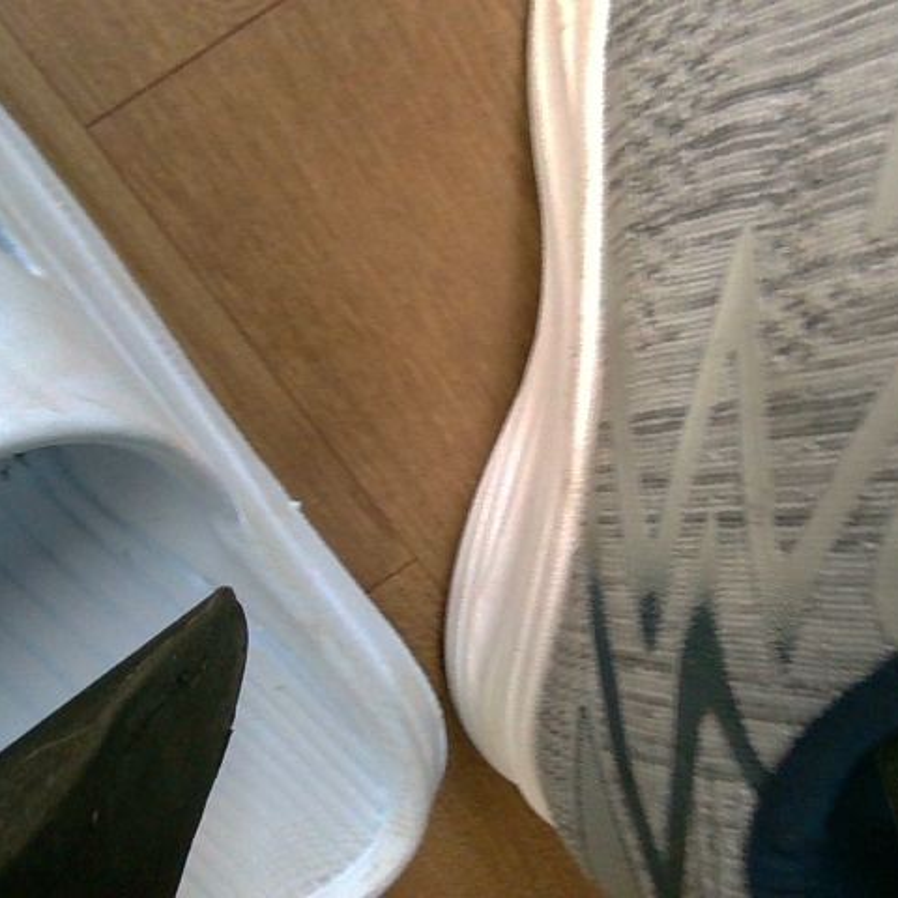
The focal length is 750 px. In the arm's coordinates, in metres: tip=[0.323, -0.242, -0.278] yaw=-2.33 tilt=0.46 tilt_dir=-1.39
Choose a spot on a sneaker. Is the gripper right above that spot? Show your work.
Sneaker: pixel (756, 376)
Spot straight below the gripper: (428, 507)
Offset right in the picture ~ 0.021 m
Offset up in the picture ~ 0.033 m
Picture right, in the arm's axes = (cos(yaw), sin(yaw)) = (cos(-2.33), sin(-2.33)) = (-0.688, -0.725)
Picture up, in the arm's axes = (-sin(yaw), cos(yaw)) = (0.725, -0.688)
Move = offset right * picture right + offset up * picture up = 0.021 * (-0.688, -0.725) + 0.033 * (0.725, -0.688) = (0.009, -0.038) m
Goal = tip + move = (0.323, -0.242) + (0.009, -0.038) = (0.332, -0.280) m
Length of the move = sqrt(0.009**2 + (-0.038)**2) = 0.039 m
Lined up (within 0.02 m)? 0.039 >= 0.02, so no
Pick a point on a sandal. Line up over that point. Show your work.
Sandal: pixel (100, 560)
Spot straight below the gripper: (428, 507)
Offset right in the picture ~ -0.064 m
Offset up in the picture ~ -0.004 m
Picture right, in the arm's axes = (cos(yaw), sin(yaw)) = (cos(-2.33), sin(-2.33)) = (-0.688, -0.725)
Picture up, in the arm's axes = (-sin(yaw), cos(yaw)) = (0.725, -0.688)
Move = offset right * picture right + offset up * picture up = -0.064 * (-0.688, -0.725) + (-0.004) * (0.725, -0.688) = (0.041, 0.049) m
Goal = tip + move = (0.323, -0.242) + (0.041, 0.049) = (0.364, -0.193) m
Length of the move = sqrt(0.041**2 + 0.049**2) = 0.064 m
Lined up to begin with (within 0.02 m)? 0.064 >= 0.02, so no
